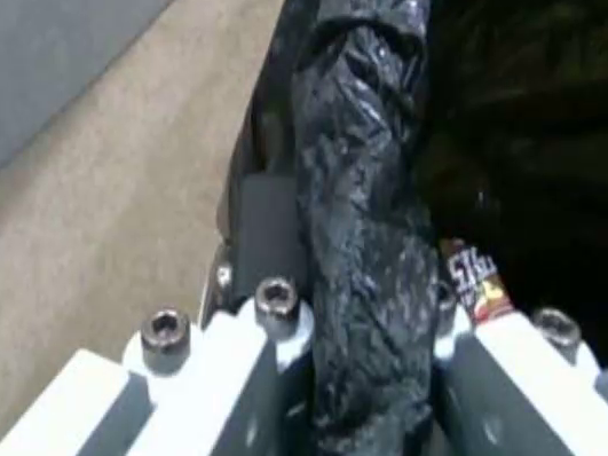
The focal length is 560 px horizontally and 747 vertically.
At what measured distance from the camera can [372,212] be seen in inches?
3.91

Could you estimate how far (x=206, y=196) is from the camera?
2.035 ft

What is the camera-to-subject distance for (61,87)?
0.633 meters

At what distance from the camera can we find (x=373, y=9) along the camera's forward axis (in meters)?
0.106

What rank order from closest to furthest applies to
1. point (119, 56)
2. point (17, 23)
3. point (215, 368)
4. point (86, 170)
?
point (215, 368)
point (17, 23)
point (86, 170)
point (119, 56)

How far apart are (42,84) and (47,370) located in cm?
24.8

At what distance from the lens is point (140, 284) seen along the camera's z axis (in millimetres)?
564

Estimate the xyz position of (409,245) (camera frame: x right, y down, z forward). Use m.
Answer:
(0.018, 0.002, 0.099)

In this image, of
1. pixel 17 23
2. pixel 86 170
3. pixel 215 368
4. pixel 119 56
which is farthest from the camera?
pixel 119 56

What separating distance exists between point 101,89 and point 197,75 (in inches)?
4.80

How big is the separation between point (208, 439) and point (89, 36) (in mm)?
647

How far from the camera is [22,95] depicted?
586mm

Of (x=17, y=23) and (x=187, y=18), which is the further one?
(x=187, y=18)

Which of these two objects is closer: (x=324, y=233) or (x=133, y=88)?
(x=324, y=233)

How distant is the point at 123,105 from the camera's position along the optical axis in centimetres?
67.0

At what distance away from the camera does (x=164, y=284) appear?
56.7cm

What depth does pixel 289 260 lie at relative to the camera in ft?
0.350

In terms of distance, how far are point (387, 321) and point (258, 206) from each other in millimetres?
33

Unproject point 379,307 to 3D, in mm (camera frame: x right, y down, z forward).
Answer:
(12, 10, 95)

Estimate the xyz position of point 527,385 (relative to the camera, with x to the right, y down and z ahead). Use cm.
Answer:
(3.0, 1.6, 8.0)

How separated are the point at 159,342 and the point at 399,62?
0.191ft

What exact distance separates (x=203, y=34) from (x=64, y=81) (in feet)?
0.638

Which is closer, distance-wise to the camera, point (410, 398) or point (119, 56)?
point (410, 398)
